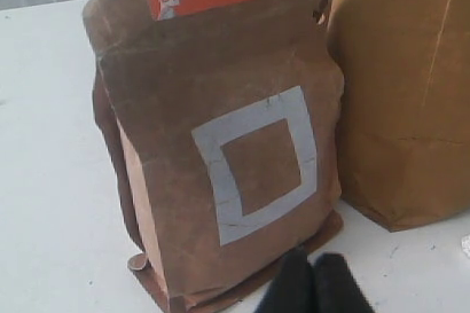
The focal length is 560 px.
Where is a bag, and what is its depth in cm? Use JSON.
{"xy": [219, 85], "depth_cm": 24.8}
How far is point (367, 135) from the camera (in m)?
0.316
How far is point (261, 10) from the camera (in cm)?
25.3
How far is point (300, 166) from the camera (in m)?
0.287
